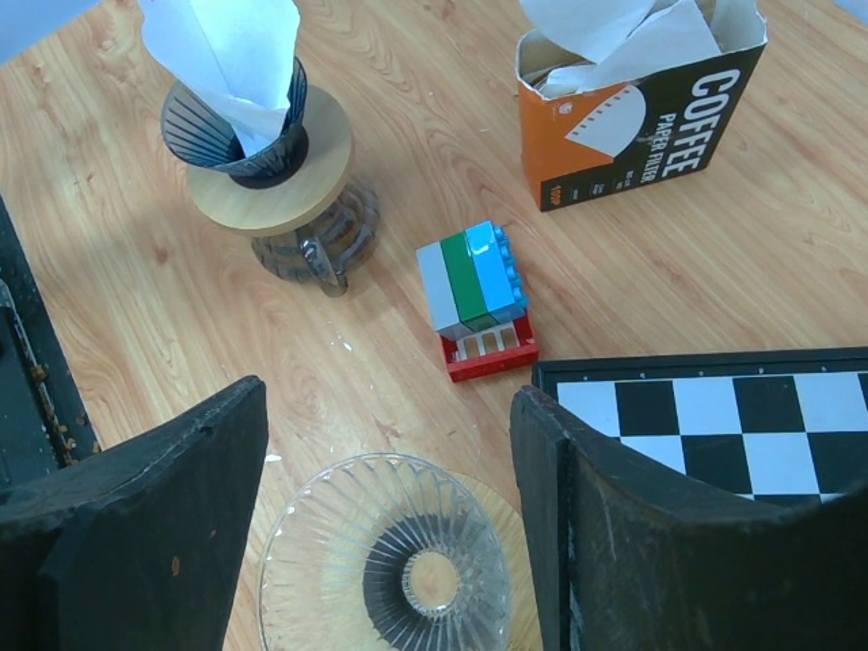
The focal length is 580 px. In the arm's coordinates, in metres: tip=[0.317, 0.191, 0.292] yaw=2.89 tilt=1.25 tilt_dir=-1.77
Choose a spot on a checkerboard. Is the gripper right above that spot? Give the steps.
Checkerboard: at (785, 426)
Going straight down, the gripper lands at: (462, 490)
Error right in the picture ≈ 0.199 m
Error up in the picture ≈ 0.030 m
Picture right, in the arm's axes = (cos(yaw), sin(yaw)) = (cos(2.89), sin(2.89)) = (-0.969, 0.249)
Picture up, in the arm's axes = (-sin(yaw), cos(yaw)) = (-0.249, -0.969)
Move = error right × picture right + error up × picture up = 0.199 × (-0.969, 0.249) + 0.030 × (-0.249, -0.969) = (-0.200, 0.020) m
Goal = tip + move = (0.317, 0.191) + (-0.200, 0.020) = (0.117, 0.211) m
Distance to move = √((-0.200)² + 0.020²) = 0.201 m
Lined up (within 0.02 m)? 0.201 ≥ 0.02, so no
